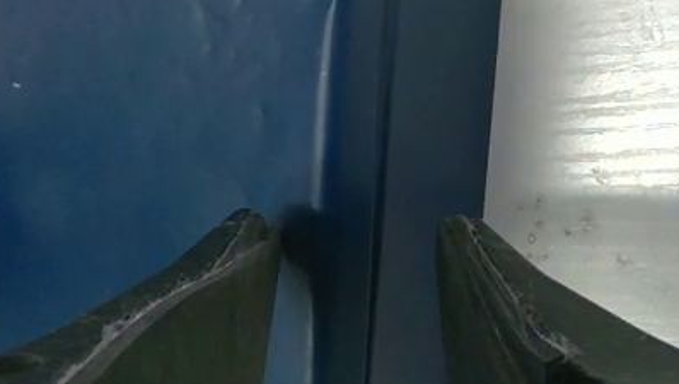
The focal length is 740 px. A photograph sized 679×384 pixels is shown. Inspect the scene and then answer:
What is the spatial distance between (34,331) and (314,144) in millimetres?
116

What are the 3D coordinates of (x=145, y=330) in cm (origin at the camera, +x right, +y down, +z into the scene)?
(-2.2, 1.6, 8.6)

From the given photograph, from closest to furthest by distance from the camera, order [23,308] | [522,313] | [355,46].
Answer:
[522,313], [355,46], [23,308]

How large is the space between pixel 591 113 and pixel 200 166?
0.312 ft

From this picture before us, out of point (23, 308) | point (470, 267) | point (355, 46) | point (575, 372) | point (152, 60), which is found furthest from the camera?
point (23, 308)

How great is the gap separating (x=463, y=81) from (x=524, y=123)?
0.076ft

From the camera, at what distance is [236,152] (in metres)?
0.16

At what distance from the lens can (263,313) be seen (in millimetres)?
139

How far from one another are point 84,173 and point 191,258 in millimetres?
90

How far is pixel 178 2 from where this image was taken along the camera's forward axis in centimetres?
16.7

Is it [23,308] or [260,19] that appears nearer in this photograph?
[260,19]

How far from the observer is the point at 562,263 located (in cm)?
18.8

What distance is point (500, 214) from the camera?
19.7cm

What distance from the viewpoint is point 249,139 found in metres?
0.16

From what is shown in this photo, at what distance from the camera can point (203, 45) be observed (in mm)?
164

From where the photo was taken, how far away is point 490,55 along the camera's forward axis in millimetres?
190

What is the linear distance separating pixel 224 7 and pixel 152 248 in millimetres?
61

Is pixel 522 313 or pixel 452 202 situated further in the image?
pixel 452 202

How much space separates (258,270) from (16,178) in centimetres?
11.4

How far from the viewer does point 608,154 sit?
178mm

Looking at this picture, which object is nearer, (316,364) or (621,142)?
(316,364)

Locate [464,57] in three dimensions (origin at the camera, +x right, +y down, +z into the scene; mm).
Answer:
(31, -33, 178)

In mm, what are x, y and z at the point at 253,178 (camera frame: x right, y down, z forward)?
(-18, -3, 159)
